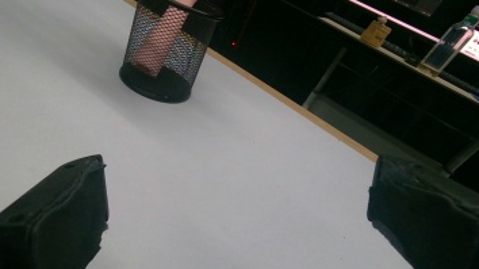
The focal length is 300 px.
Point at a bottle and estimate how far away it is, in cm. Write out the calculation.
Location: (447, 47)
Opposite edges: (445, 32), (462, 46)
Span in the image = √((462 - 445)² + (46 - 32)²) = 22 px
Actual span ≈ 7.5 cm
Distance = focal length × actual span / span in the image = 300 × 7.5 / 22 = 102.3 cm
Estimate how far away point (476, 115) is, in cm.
90.9
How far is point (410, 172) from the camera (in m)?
0.073
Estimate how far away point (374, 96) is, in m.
1.559
